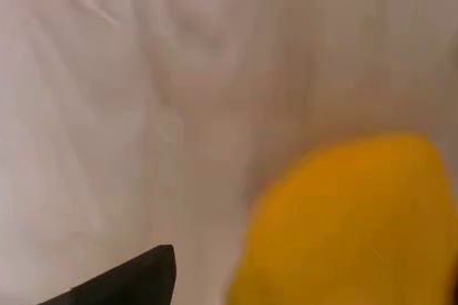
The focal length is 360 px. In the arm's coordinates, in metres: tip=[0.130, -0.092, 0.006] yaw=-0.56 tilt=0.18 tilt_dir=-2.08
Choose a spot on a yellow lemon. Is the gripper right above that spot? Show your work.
Yellow lemon: at (343, 267)
Where the gripper would land: (302, 266)
Offset right in the picture ≈ 0.006 m
Offset up in the picture ≈ 0.019 m
Picture right, in the arm's axes = (cos(yaw), sin(yaw)) = (cos(-0.56), sin(-0.56)) = (0.847, -0.531)
Picture up, in the arm's axes = (-sin(yaw), cos(yaw)) = (0.531, 0.847)
Move = offset right × picture right + offset up × picture up = 0.006 × (0.847, -0.531) + 0.019 × (0.531, 0.847) = (0.015, 0.013) m
Goal = tip + move = (0.130, -0.092) + (0.015, 0.013) = (0.145, -0.079) m
Length of the move = √(0.015² + 0.013²) = 0.01985 m
Lined up (within 0.02 m)? 0.01985 < 0.02, so yes
